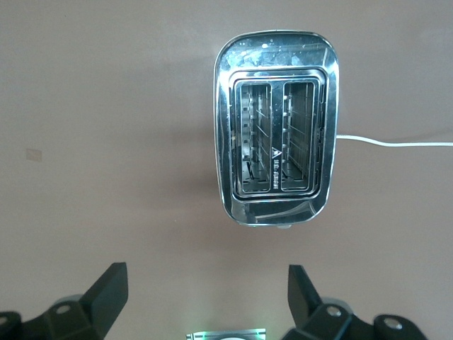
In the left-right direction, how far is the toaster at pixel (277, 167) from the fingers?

7.7 cm to the right

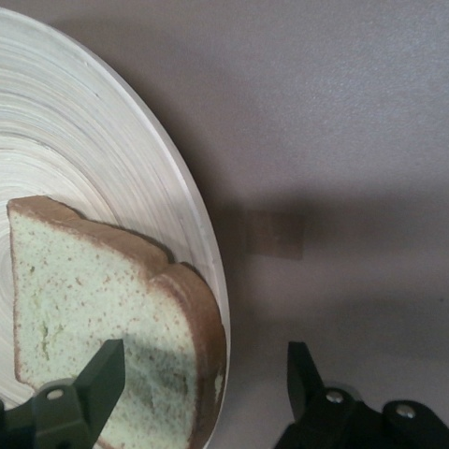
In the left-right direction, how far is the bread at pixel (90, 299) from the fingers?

5.7 cm to the left

